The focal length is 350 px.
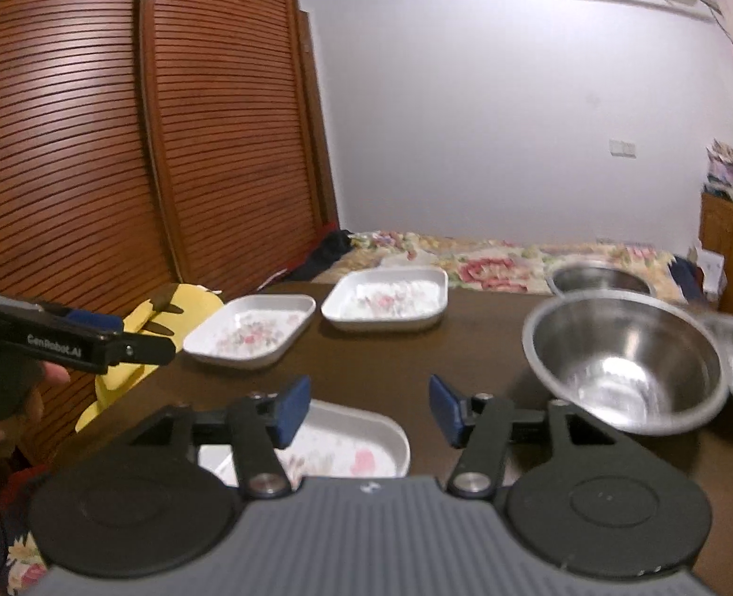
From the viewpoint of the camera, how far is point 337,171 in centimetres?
242.1

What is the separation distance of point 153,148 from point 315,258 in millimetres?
747

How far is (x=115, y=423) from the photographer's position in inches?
11.31

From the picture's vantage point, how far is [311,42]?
200.0 centimetres

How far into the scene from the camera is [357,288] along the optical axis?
0.507 metres

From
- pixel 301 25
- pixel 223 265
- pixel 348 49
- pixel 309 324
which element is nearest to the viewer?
pixel 309 324

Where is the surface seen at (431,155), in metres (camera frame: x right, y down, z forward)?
(0.414, -0.907, 2.073)

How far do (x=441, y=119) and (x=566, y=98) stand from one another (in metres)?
0.805

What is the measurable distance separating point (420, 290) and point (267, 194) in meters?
0.908

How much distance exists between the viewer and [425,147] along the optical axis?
2.067 metres

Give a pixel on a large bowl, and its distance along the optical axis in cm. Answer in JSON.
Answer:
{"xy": [623, 362], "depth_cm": 24.9}

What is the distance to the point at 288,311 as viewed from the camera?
0.476m

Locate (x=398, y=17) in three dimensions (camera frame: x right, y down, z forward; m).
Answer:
(0.196, -1.820, 1.716)

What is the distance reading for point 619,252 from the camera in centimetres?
113.4

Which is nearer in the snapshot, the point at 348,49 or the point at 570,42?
the point at 570,42

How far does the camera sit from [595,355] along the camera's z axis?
0.264 m

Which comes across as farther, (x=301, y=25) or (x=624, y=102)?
(x=624, y=102)

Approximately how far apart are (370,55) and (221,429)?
247.7 centimetres
